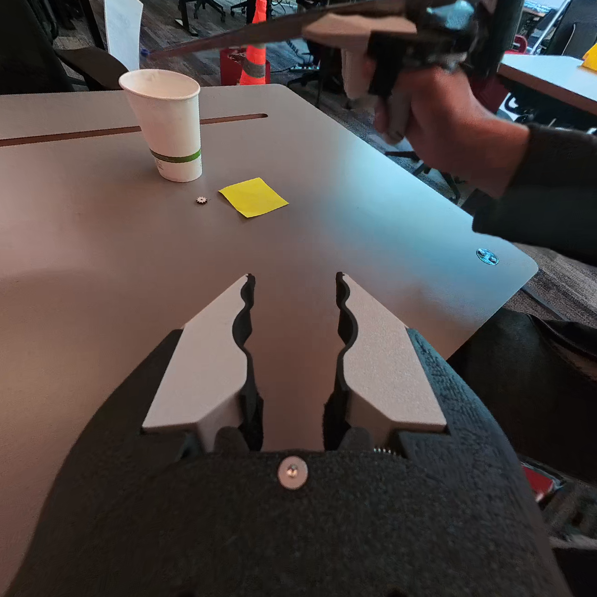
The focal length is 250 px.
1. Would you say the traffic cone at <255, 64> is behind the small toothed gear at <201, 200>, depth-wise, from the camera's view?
Yes
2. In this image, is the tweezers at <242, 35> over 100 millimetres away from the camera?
Yes
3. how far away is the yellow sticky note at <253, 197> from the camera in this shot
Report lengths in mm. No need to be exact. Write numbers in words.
Three hundred eighty-four millimetres
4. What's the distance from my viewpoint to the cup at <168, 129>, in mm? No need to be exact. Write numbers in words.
Three hundred thirteen millimetres
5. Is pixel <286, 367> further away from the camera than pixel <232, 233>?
No
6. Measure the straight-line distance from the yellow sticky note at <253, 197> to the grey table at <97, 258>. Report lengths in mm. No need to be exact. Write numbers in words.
Two hundred eighteen millimetres
